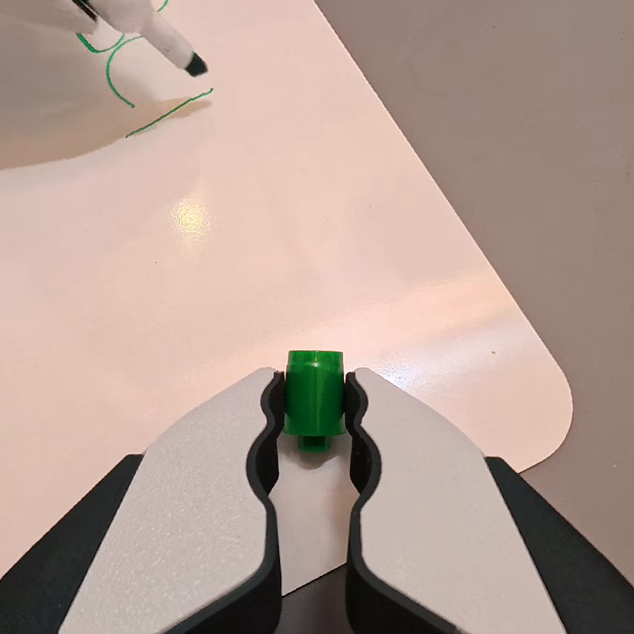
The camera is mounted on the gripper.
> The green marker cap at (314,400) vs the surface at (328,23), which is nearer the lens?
I'd say the green marker cap at (314,400).
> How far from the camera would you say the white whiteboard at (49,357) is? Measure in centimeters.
Estimated at 15.5 centimeters.
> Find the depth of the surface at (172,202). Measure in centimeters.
It's 18.1 centimeters away.
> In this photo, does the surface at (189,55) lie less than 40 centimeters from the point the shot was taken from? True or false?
True
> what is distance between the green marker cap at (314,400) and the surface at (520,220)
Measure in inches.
About 4.1 inches, straight-line.
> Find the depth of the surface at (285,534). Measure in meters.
The depth is 0.130 meters.
